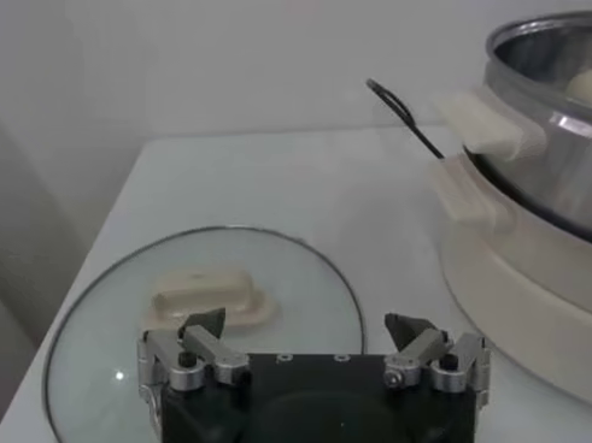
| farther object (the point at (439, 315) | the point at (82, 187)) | The point at (82, 187). |
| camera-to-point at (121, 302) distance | 38 cm. |
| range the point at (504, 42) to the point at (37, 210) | 77 cm. |
